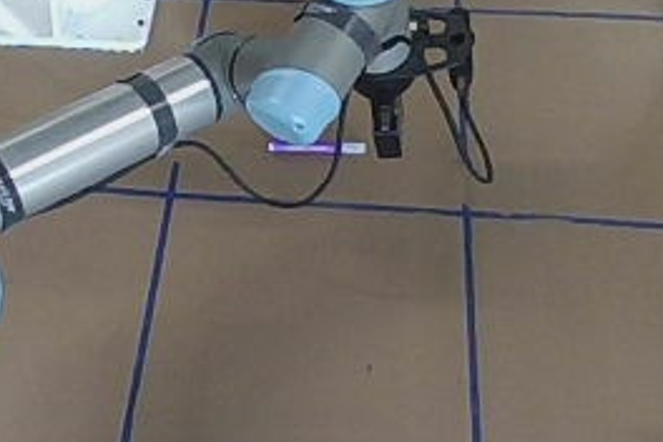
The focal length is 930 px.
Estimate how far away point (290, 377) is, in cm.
109.8
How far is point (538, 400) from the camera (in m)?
1.084
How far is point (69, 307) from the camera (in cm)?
115.4
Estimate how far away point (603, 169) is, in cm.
128.4
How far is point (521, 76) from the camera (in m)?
1.386
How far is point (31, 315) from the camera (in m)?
1.148
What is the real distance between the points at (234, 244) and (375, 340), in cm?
22.4
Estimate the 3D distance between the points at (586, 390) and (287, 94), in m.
0.543
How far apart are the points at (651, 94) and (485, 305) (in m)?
0.460
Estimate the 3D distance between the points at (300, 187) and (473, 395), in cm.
36.7
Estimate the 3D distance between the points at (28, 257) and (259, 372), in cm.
34.3
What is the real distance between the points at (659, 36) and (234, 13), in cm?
66.1
